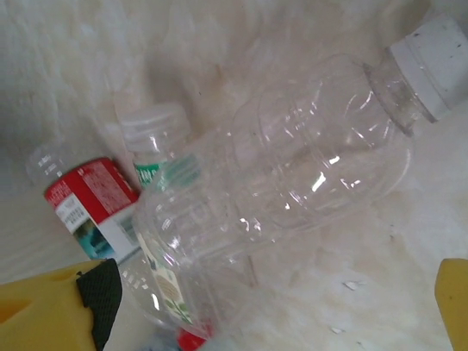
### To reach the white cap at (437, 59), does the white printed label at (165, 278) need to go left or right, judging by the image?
right

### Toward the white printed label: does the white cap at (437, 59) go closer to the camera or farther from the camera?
farther

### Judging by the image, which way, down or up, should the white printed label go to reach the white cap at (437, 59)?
up

